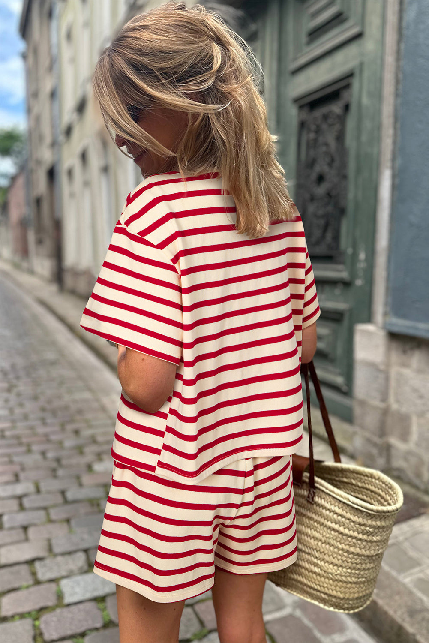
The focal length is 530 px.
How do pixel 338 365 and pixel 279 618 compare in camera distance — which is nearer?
pixel 279 618

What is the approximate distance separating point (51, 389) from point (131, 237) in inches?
200

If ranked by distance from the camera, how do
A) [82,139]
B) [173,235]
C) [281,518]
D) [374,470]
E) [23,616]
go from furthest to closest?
1. [82,139]
2. [23,616]
3. [374,470]
4. [281,518]
5. [173,235]

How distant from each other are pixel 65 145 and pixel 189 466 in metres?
17.5

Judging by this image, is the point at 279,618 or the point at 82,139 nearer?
the point at 279,618

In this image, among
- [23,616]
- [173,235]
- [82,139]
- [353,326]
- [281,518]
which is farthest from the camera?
[82,139]

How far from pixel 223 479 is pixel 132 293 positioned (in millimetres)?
467

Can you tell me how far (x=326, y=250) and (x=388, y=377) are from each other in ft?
4.38

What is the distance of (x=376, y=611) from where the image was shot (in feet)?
7.43

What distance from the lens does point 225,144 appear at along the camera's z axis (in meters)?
1.10

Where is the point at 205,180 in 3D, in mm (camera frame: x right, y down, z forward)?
(-19, -295, 1117)

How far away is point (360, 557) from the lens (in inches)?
55.2

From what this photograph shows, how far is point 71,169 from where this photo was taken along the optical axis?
16188mm

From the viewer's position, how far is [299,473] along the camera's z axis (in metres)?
1.45

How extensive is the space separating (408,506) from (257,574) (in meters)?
2.05

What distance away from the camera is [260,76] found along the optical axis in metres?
1.26

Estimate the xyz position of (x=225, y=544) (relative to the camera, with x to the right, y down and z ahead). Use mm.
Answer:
(26, 532, 1278)

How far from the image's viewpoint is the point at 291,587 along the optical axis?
1526 mm

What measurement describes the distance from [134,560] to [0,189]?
52551mm

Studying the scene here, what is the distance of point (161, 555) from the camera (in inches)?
45.5

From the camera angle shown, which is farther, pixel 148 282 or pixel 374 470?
pixel 374 470

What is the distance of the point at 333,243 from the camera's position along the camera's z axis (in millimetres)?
4227

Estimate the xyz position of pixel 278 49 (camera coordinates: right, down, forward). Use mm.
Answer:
(567, -2416, 4750)
